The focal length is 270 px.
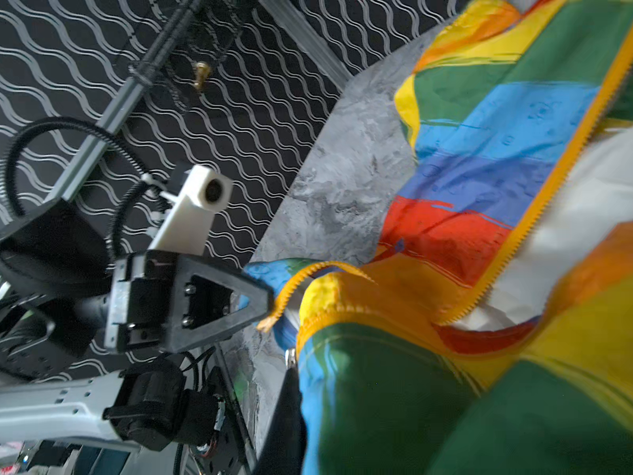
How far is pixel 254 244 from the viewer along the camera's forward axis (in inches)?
28.35

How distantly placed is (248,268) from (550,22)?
27.9cm

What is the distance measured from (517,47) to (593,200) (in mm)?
131

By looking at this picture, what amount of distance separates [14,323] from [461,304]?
0.39 metres

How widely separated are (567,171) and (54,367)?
44.4 centimetres

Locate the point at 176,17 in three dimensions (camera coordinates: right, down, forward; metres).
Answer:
(-0.300, -0.441, 0.542)

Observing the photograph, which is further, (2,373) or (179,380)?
(179,380)

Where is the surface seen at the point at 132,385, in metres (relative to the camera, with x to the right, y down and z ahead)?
(-0.244, 0.184, 0.343)

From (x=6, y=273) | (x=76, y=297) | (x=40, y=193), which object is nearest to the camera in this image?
(x=6, y=273)

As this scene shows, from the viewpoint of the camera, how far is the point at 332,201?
0.48m

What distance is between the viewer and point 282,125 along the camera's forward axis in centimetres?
71.8

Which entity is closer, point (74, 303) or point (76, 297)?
point (76, 297)

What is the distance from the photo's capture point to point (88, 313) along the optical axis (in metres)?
0.23

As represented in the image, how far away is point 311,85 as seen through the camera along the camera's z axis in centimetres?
74.7

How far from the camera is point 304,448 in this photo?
6.6 cm

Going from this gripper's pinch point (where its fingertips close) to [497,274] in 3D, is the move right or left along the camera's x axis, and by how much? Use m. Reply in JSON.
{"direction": "right", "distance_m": 0.142}

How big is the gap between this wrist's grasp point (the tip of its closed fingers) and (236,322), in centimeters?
10.3

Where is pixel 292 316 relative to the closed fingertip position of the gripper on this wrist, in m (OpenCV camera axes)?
(-0.011, 0.003, 0.089)

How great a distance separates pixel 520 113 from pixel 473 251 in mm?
113

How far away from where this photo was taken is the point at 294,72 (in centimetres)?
71.7

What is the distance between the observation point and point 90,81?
1.631ft

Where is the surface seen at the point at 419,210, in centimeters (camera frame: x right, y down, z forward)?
(10.7, -2.7, 28.6)

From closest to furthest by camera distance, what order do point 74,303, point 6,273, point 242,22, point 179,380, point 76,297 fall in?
point 6,273, point 76,297, point 74,303, point 179,380, point 242,22

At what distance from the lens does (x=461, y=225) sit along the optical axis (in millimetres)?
237

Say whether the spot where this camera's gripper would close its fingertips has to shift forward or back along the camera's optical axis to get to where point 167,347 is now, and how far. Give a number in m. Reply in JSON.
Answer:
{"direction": "forward", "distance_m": 0.094}

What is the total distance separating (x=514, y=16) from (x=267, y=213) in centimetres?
58.1

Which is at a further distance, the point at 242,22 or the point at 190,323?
the point at 242,22
